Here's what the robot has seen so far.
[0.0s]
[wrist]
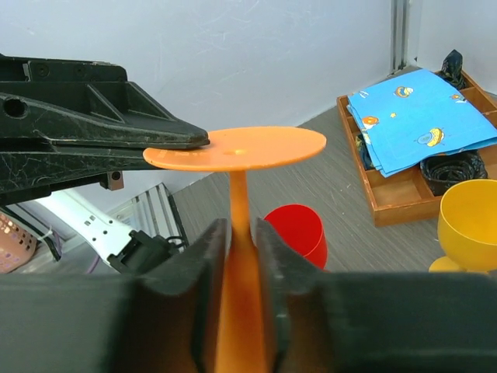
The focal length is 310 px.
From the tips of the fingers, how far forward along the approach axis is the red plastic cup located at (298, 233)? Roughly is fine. 139 mm along the approach axis.
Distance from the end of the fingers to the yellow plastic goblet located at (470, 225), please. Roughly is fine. About 344 mm from the yellow plastic goblet located at (470, 225).
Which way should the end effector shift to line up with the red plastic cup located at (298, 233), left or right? Hmm, right.
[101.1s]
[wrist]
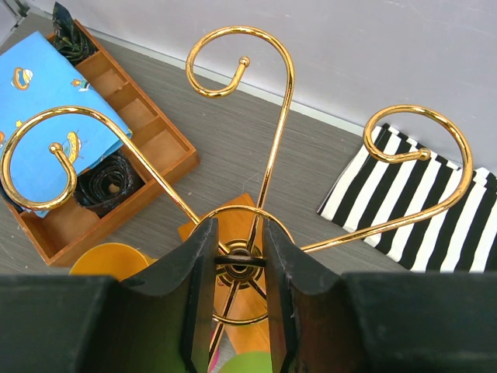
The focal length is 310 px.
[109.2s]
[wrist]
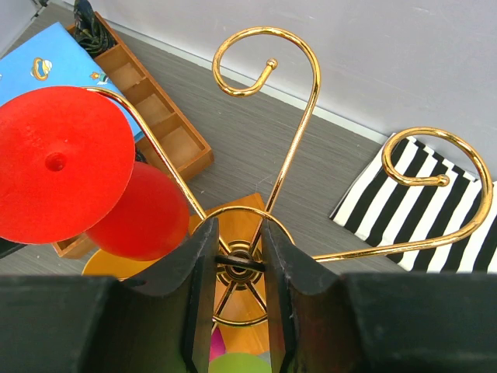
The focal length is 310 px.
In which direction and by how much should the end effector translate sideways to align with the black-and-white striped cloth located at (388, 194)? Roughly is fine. That's 230 mm to the right.
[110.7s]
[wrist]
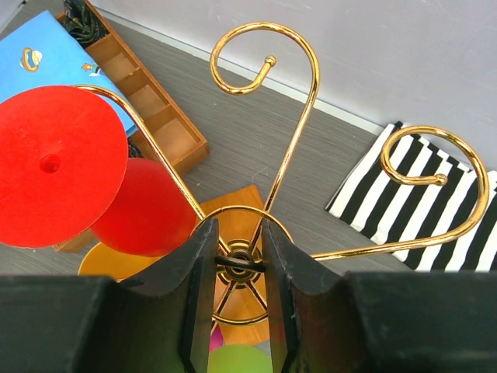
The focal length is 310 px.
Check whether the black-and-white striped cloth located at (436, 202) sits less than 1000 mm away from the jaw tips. Yes.
